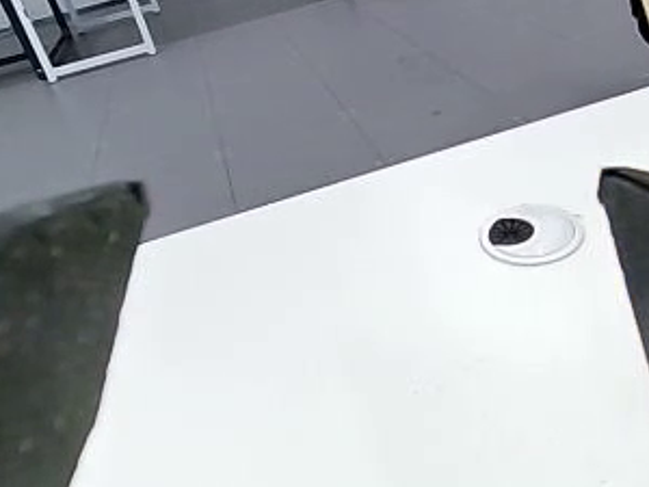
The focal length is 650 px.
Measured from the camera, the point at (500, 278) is 38.4 centimetres away.
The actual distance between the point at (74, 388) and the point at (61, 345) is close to 0.7 centimetres.
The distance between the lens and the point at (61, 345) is 7.5 centimetres.
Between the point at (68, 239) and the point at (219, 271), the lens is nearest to the point at (68, 239).
